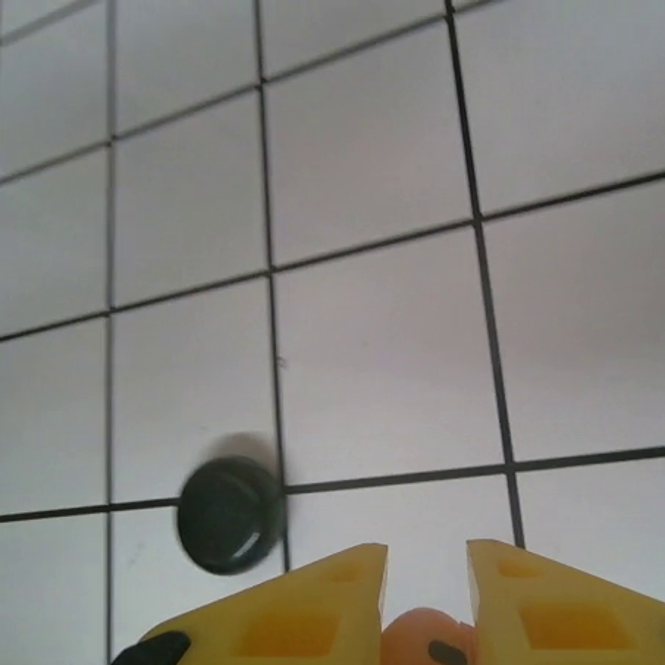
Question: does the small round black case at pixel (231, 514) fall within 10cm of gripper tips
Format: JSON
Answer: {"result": false}

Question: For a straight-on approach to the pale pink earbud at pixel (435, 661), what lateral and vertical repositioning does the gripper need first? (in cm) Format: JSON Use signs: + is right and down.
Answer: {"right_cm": 0.1, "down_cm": 0.4}

